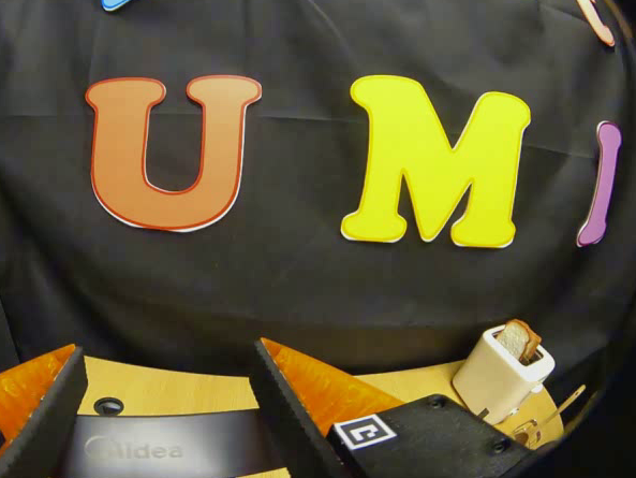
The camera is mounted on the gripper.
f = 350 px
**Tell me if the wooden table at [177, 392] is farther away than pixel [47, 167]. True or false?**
True.

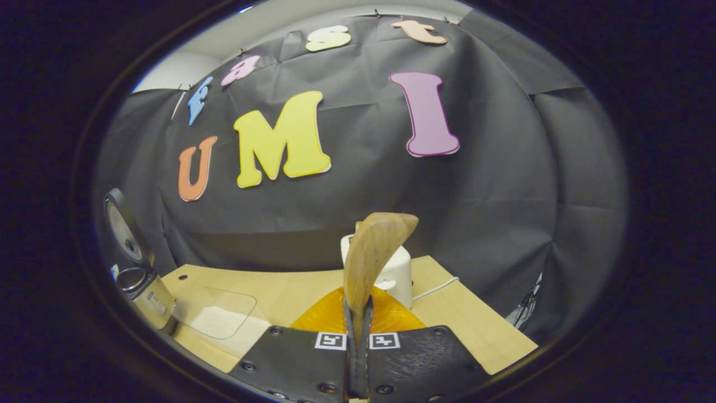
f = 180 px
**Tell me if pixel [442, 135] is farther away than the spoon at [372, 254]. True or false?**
True.

